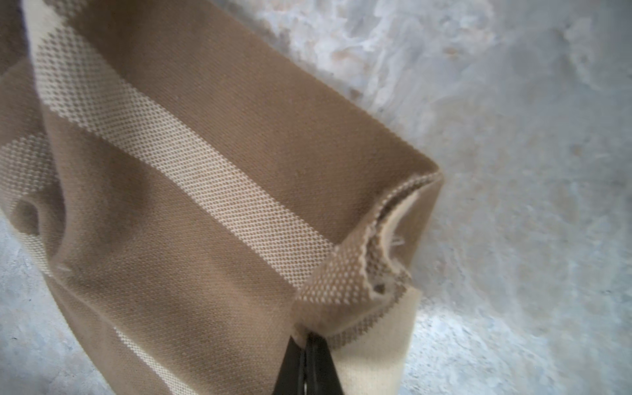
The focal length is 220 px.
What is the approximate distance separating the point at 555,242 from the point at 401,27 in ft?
0.35

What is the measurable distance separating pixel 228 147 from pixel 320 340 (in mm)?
89

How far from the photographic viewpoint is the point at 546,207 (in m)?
0.09

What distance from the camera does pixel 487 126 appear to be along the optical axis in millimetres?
94

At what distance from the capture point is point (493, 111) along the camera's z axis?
0.09m

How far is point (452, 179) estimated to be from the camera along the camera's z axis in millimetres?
100

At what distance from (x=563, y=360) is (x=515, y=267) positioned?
0.149ft

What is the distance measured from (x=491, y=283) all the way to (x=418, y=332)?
0.04 m

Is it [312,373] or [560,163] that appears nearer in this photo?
[312,373]

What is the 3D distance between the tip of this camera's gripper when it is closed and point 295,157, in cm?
7.3

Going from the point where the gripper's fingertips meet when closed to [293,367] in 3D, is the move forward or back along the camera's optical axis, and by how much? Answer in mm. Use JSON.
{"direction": "back", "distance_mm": 26}

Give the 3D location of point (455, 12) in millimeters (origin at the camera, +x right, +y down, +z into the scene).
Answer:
(60, -73, 91)

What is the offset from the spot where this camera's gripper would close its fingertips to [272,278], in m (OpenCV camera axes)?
(-0.021, -0.011, 0.029)

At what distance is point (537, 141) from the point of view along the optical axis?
90 mm

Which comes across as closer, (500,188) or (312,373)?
(312,373)

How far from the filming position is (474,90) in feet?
0.30

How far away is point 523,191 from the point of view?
0.308 ft

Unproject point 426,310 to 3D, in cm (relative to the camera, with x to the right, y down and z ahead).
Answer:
(5.9, 5.1, 11.2)

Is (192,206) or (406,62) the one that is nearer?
(406,62)

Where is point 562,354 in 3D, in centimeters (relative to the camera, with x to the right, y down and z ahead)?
(11.4, 6.4, 10.0)

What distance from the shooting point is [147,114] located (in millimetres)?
107

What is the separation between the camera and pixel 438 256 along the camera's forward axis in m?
0.11

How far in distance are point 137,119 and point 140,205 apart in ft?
0.14

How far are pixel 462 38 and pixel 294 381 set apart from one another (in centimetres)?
13.3

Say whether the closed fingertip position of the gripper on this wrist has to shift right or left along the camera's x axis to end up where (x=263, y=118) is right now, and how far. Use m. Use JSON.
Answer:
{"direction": "left", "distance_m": 0.023}
